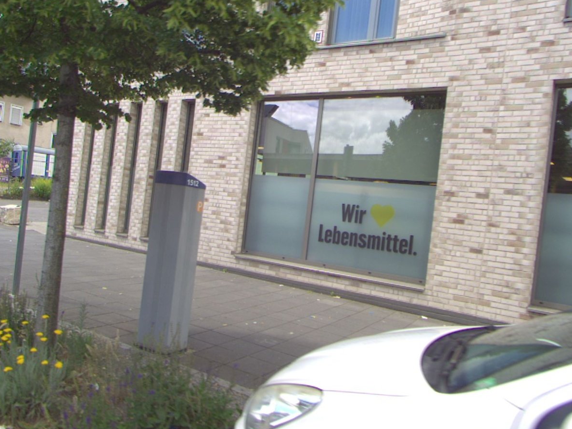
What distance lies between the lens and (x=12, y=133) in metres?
38.7

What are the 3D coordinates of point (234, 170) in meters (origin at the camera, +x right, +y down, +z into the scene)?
(-1.10, -0.91, 10.09)

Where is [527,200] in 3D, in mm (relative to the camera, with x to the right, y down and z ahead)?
(3572, -200, 7178)

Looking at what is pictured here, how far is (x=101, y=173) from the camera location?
12332mm

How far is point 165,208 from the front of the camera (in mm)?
4493

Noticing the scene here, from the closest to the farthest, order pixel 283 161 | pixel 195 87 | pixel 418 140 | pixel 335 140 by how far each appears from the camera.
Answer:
pixel 195 87 → pixel 418 140 → pixel 335 140 → pixel 283 161

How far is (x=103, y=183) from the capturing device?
1241 centimetres

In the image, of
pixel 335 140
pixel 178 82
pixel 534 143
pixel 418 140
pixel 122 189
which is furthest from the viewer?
pixel 122 189

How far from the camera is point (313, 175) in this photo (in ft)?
30.6

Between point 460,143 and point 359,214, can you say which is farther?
point 359,214

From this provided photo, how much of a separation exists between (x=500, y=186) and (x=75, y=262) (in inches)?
305

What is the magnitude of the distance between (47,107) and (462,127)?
633 centimetres

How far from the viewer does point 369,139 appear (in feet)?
29.9

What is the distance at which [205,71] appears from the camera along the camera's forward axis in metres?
2.93

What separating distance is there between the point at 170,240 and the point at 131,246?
7.66 m

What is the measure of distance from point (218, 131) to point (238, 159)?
0.89m

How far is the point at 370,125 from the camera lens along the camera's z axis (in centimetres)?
915

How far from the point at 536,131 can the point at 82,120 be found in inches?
252

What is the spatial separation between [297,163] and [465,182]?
11.4ft

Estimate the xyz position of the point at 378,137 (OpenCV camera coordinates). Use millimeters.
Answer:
(1721, -1396, 9001)

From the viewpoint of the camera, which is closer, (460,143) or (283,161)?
(460,143)

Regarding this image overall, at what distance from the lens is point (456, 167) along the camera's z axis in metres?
7.74

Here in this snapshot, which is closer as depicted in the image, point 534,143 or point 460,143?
point 534,143
